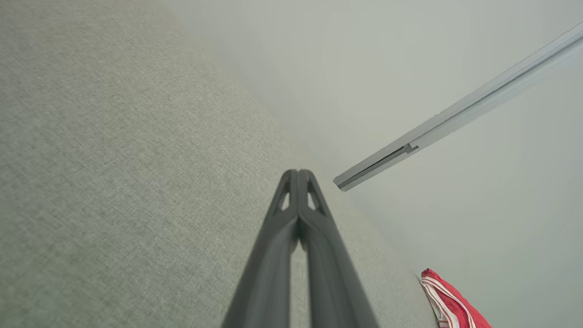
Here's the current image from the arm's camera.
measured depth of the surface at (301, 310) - 0.231 metres.
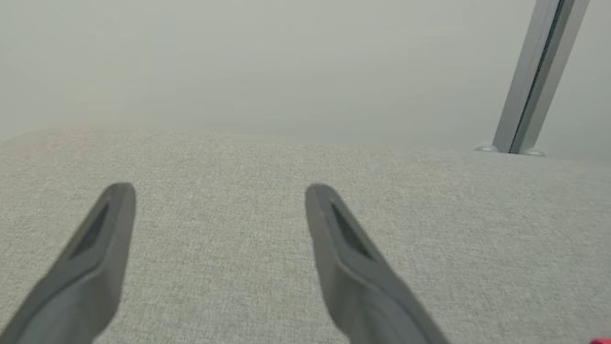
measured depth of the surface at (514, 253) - 0.309 metres.
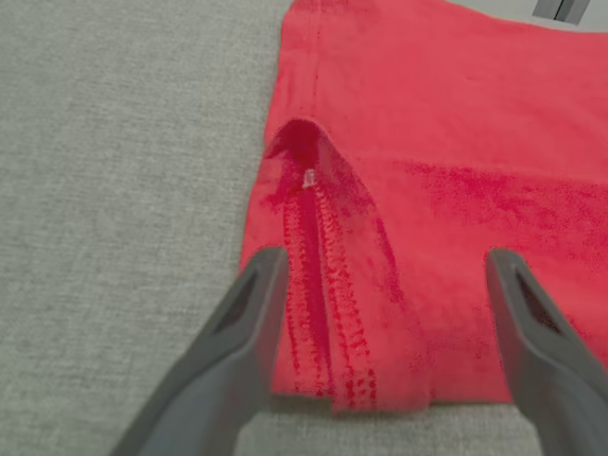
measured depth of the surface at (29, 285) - 0.145 metres.
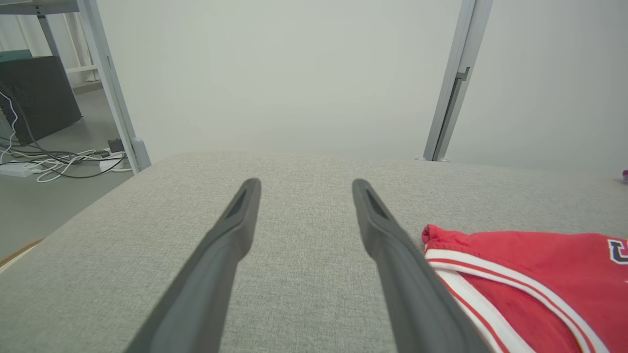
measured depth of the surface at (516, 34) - 0.573 metres.
